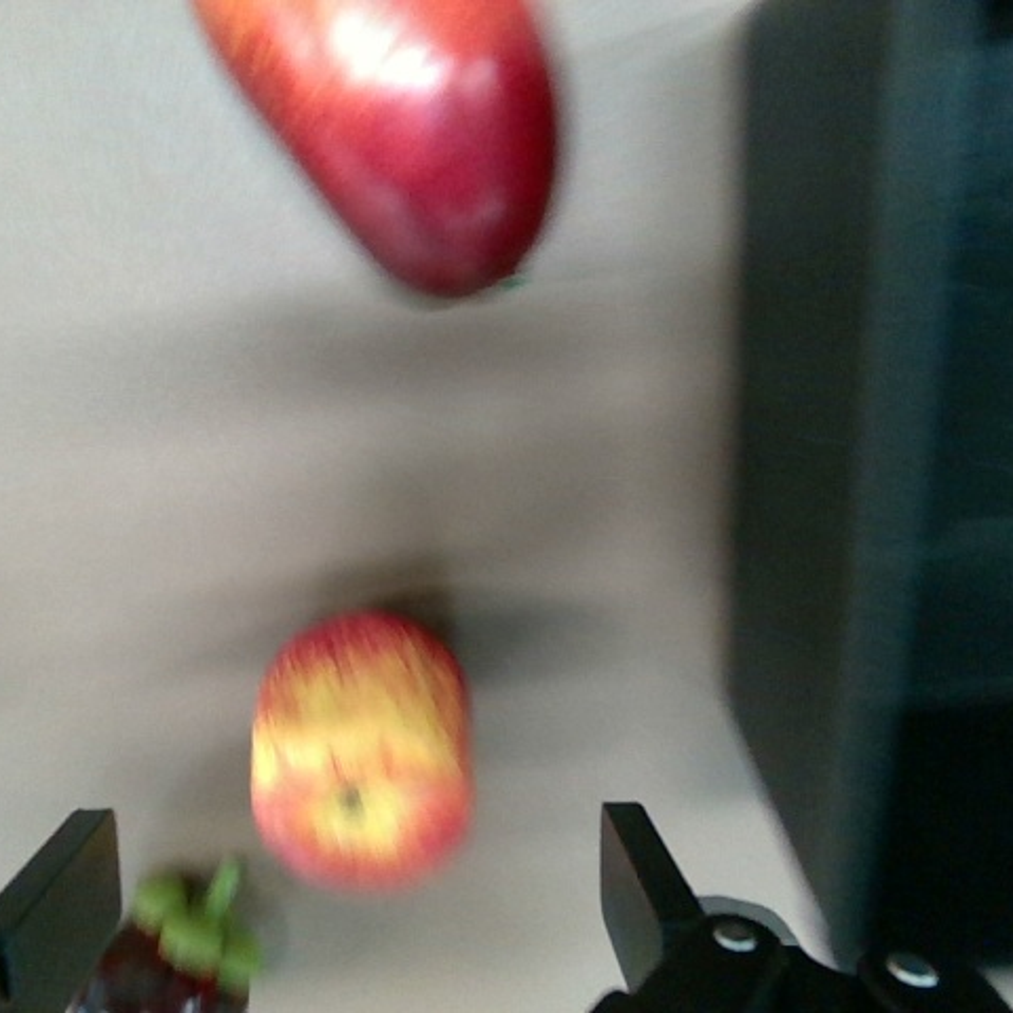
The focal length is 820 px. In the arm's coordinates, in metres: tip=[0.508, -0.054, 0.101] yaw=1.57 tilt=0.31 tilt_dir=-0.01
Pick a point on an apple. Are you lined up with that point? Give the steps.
Apple: pixel (359, 743)
Where the gripper would land: (384, 574)
Offset right in the image ≈ -0.005 m
Offset up in the image ≈ -0.017 m
Image right, in the arm's axes = (cos(yaw), sin(yaw)) = (cos(1.57), sin(1.57)) = (0.001, 1.000)
Image up, in the arm's axes = (-sin(yaw), cos(yaw)) = (-1.000, 0.001)
Move = offset right × image right + offset up × image up = -0.005 × (0.001, 1.000) + (-0.017) × (-1.000, 0.001) = (0.017, -0.005) m
New position = tip + move = (0.508, -0.054) + (0.017, -0.005) = (0.525, -0.059) m
Length of the move = √(0.017² + (-0.005)²) = 0.018 m
Lined up (within 0.02 m)? 0.018 < 0.02, so yes
